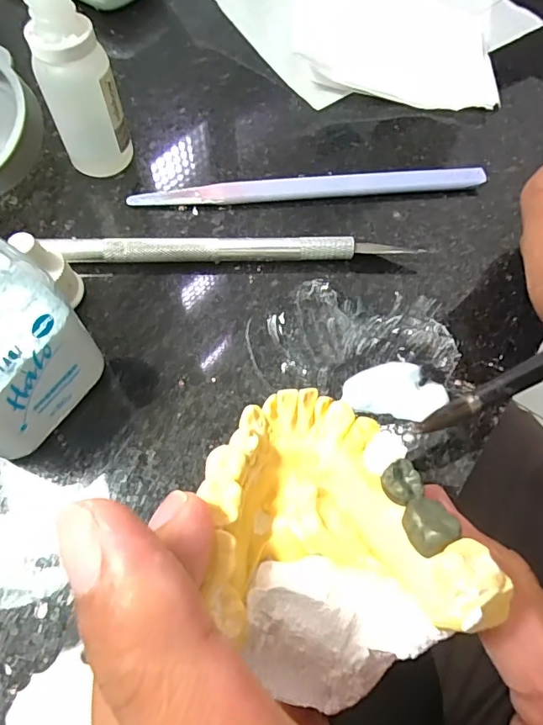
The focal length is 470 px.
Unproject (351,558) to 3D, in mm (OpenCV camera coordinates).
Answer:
(18, 43, 104)

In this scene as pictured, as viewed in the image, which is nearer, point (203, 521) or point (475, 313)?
point (203, 521)

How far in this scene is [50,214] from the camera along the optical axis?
0.584ft

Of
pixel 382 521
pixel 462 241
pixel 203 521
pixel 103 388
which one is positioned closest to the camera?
pixel 203 521

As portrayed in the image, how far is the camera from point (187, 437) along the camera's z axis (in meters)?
0.142

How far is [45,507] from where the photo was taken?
131 millimetres

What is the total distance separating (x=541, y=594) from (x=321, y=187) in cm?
14.9

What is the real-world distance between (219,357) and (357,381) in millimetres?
45

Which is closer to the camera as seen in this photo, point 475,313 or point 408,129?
point 475,313

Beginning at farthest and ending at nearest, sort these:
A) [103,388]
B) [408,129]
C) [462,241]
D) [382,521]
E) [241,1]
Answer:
[241,1], [408,129], [462,241], [103,388], [382,521]

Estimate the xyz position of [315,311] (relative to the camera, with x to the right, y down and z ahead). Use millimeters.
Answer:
(15, -18, 163)

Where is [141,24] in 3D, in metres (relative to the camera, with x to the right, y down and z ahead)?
(-0.065, -0.168, 0.233)

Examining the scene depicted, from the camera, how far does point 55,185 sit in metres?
0.184

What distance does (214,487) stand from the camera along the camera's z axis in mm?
98

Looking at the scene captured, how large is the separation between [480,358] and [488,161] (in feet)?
0.312

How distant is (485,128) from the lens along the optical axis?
20.8cm

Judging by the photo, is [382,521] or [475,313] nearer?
[382,521]

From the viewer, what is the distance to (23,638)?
11.7 cm

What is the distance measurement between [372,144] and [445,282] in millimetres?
74

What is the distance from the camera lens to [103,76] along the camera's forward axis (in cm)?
15.7

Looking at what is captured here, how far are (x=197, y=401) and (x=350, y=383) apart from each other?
0.161 ft

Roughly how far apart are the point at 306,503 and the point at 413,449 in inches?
1.88

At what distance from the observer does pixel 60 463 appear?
0.448ft
